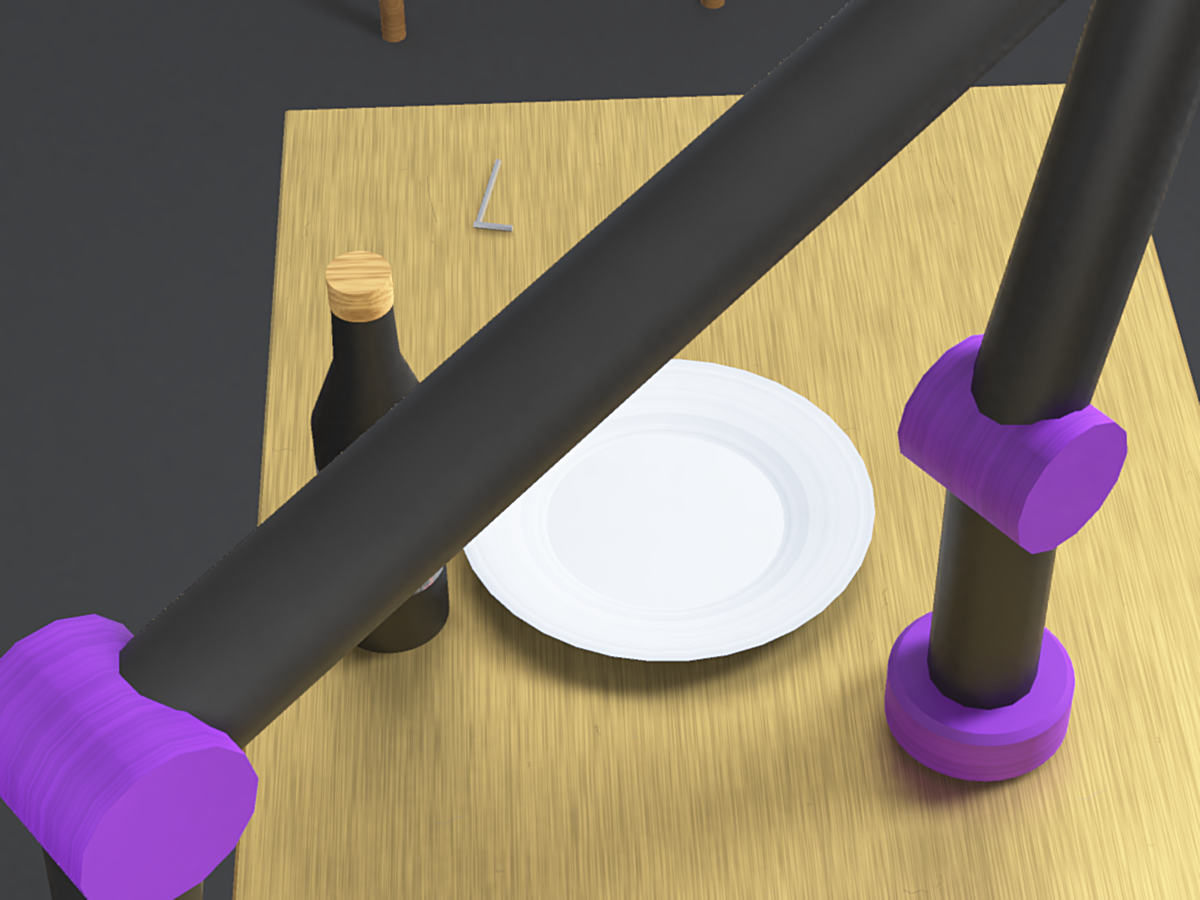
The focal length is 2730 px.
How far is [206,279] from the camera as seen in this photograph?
2.893 metres

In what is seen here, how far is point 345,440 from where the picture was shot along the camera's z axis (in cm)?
128.8

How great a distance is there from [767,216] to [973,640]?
1.264 ft

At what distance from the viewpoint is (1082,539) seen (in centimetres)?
143.8

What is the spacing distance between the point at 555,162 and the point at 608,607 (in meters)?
0.372

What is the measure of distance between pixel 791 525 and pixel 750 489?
0.114 ft

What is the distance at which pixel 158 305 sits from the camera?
286.5 centimetres

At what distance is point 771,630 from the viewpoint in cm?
137.4

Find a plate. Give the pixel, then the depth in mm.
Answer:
(686, 522), 1445 mm

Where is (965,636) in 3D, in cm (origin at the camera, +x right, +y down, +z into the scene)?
(17.2, 8.8, 128.1)

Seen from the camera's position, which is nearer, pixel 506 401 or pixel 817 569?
pixel 506 401

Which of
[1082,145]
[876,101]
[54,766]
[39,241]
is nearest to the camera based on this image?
[54,766]

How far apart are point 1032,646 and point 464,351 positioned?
448 millimetres

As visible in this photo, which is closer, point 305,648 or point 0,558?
point 305,648

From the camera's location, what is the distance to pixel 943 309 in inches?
61.71

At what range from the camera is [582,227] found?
63.89 inches

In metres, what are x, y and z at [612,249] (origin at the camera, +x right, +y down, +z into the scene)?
(0.004, -0.070, 0.947)

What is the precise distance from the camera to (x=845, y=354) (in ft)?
5.058
